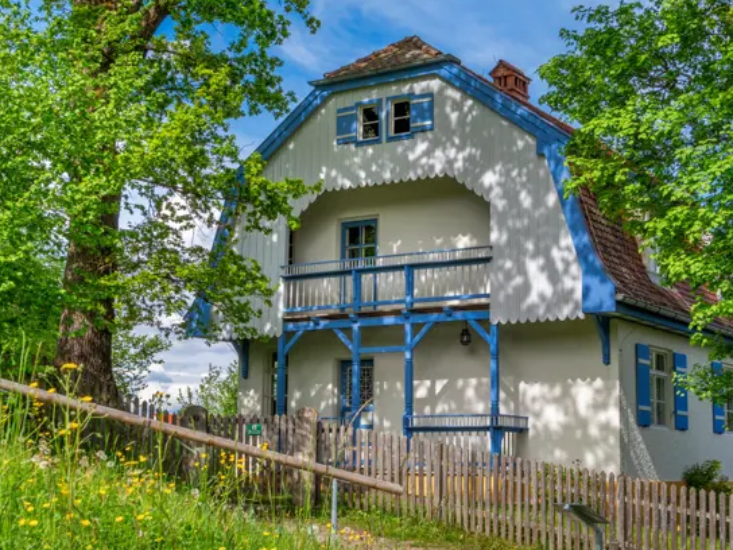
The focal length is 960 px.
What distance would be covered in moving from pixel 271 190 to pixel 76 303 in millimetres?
4493

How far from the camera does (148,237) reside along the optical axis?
58.2 feet

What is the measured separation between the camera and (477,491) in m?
13.3

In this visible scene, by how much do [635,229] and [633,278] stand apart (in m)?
2.93

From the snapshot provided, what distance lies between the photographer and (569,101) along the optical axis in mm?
16372

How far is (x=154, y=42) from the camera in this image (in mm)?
18833

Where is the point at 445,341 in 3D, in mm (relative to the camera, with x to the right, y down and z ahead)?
(1573, 1332, 19293)

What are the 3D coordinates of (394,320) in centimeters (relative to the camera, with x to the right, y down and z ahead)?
(54, 88, 1885)

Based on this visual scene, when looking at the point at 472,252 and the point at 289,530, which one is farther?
the point at 472,252

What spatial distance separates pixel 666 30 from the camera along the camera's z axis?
597 inches

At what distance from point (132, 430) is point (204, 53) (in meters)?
8.57

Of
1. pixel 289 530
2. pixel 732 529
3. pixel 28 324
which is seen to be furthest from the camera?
pixel 28 324

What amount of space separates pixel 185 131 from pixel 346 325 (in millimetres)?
5644

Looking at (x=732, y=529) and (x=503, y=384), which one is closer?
(x=732, y=529)

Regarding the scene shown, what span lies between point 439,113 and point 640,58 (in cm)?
496

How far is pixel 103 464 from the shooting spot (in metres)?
8.09

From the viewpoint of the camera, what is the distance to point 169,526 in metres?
5.16

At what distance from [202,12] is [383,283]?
20.5ft

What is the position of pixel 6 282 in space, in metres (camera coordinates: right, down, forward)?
(-4.57, 0.09, 12.12)

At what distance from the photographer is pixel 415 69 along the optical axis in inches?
754

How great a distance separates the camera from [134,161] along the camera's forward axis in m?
14.7

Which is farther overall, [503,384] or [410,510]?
[503,384]

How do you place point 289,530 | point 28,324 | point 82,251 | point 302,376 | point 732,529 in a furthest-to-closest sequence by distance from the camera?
point 302,376, point 82,251, point 28,324, point 732,529, point 289,530
